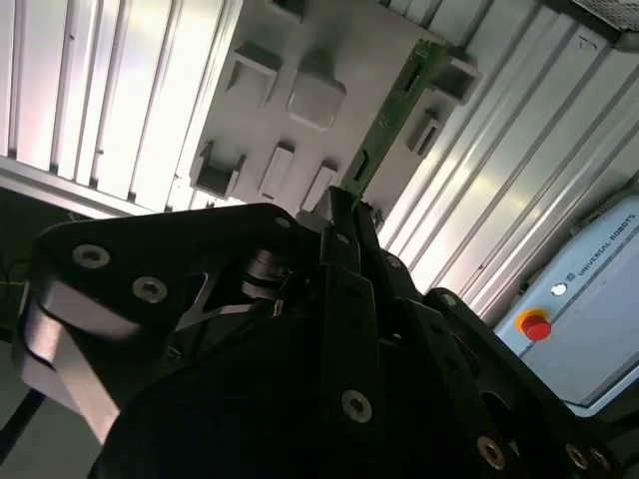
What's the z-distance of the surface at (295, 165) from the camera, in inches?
around 15.5 inches
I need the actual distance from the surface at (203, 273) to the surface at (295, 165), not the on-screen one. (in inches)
around 12.2 inches
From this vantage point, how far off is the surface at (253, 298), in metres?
around 0.111 metres
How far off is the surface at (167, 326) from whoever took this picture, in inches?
around 2.7 inches
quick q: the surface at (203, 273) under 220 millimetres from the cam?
yes
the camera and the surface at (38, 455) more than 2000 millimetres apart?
no
